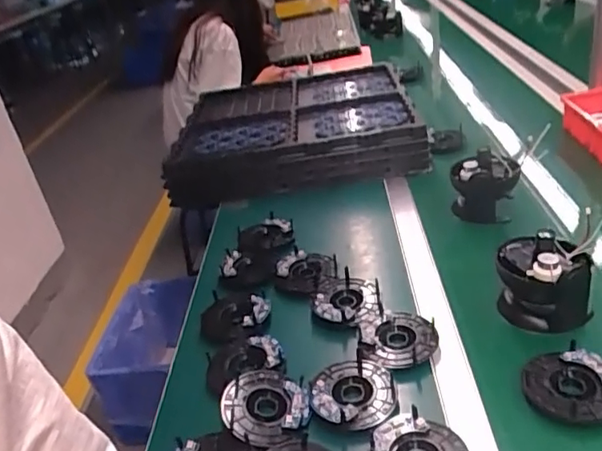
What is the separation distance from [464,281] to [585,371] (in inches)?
9.23

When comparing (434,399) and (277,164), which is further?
(277,164)

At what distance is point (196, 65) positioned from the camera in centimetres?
169.9

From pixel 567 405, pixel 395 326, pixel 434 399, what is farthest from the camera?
pixel 395 326

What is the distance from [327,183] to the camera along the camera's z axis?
1.181m

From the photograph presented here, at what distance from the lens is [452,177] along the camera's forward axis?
0.986m

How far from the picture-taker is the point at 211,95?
65.11 inches

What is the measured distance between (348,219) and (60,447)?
830 mm

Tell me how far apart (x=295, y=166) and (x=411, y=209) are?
0.264m

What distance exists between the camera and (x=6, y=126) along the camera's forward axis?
89.82 inches

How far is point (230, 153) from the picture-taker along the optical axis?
1275 mm

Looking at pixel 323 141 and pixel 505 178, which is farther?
pixel 323 141

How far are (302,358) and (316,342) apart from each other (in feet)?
0.121

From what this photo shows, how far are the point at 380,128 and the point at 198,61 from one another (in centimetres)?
71.1

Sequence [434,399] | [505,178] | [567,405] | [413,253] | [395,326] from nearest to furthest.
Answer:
[567,405], [434,399], [395,326], [505,178], [413,253]

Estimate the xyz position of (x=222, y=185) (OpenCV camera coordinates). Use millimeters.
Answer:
(-165, -85, 1177)

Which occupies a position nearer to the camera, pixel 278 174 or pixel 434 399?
pixel 434 399

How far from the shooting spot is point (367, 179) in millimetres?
1184

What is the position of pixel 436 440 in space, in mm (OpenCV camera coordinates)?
(143, 226, 586)

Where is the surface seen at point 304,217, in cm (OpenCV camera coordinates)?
(0.7, -1.7, 111.2)

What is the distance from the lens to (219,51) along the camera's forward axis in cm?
170.7

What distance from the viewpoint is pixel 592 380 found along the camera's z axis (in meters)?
0.627

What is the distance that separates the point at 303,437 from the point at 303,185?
2.204 feet
